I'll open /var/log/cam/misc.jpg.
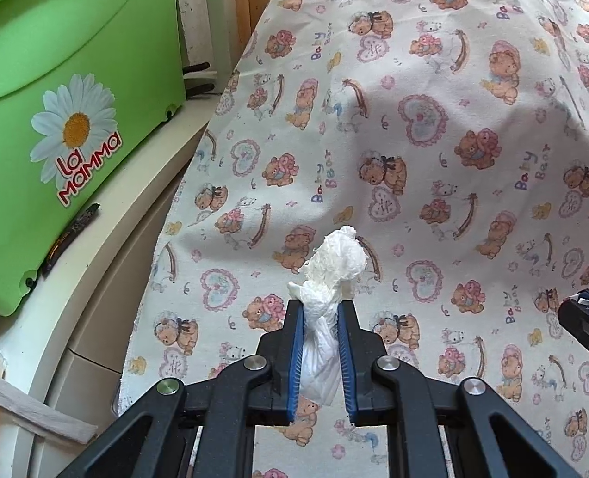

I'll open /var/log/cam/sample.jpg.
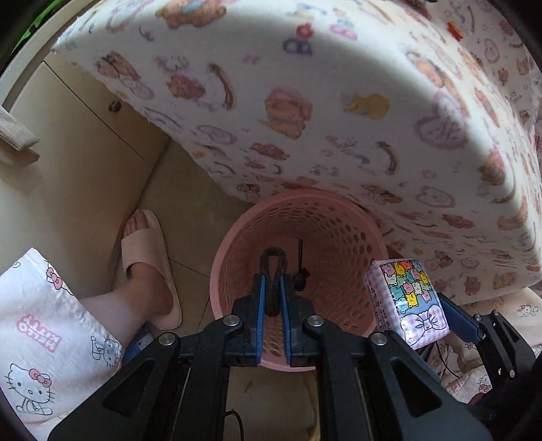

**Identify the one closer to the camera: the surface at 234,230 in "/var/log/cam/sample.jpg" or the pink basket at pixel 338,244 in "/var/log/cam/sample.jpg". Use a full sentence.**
Of the surface at 234,230 in "/var/log/cam/sample.jpg" and the pink basket at pixel 338,244 in "/var/log/cam/sample.jpg", the shallower in depth is the surface at 234,230 in "/var/log/cam/sample.jpg".

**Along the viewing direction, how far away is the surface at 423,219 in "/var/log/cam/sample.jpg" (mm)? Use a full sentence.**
The surface at 423,219 in "/var/log/cam/sample.jpg" has a depth from the camera of 156 mm.

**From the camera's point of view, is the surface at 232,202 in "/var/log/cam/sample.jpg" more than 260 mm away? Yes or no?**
Yes

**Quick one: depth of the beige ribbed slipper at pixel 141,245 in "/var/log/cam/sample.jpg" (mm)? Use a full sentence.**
The distance from the camera to the beige ribbed slipper at pixel 141,245 in "/var/log/cam/sample.jpg" is 361 mm.

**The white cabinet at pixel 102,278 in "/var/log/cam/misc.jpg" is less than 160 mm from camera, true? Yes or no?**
No

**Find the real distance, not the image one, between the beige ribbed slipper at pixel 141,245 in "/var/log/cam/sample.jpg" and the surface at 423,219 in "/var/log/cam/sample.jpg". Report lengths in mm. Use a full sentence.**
From the beige ribbed slipper at pixel 141,245 in "/var/log/cam/sample.jpg" to the surface at 423,219 in "/var/log/cam/sample.jpg" it is 453 mm.

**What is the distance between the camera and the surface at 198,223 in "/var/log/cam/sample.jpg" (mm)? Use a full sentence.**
Along the camera's viewing axis, the surface at 198,223 in "/var/log/cam/sample.jpg" is 440 mm out.

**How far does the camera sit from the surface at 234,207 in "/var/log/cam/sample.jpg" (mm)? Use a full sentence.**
The estimated depth of the surface at 234,207 in "/var/log/cam/sample.jpg" from the camera is 449 mm.

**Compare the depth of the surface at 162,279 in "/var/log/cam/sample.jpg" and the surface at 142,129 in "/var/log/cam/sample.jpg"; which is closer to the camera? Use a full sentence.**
Of the two, the surface at 162,279 in "/var/log/cam/sample.jpg" and the surface at 142,129 in "/var/log/cam/sample.jpg", the one nearest the camera is the surface at 142,129 in "/var/log/cam/sample.jpg".

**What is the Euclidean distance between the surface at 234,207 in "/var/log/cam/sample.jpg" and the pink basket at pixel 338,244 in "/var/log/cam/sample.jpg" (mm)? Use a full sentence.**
The distance separating the surface at 234,207 in "/var/log/cam/sample.jpg" and the pink basket at pixel 338,244 in "/var/log/cam/sample.jpg" is roughly 234 mm.

